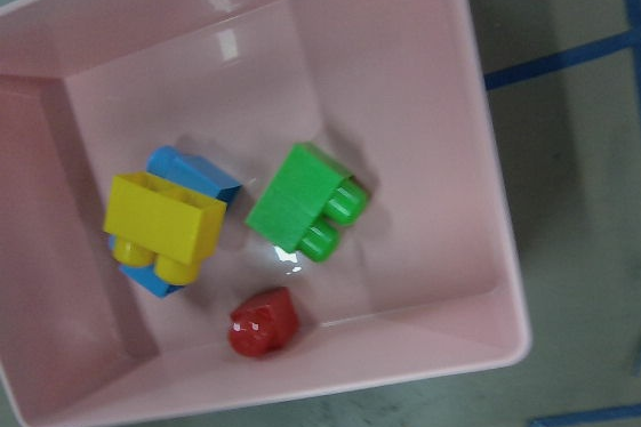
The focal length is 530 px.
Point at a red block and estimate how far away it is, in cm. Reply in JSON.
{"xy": [265, 322], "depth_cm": 36.0}
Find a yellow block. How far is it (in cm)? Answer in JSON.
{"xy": [163, 223], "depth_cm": 32.5}
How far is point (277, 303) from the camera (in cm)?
37.1
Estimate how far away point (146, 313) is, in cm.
41.5
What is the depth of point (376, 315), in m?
0.38
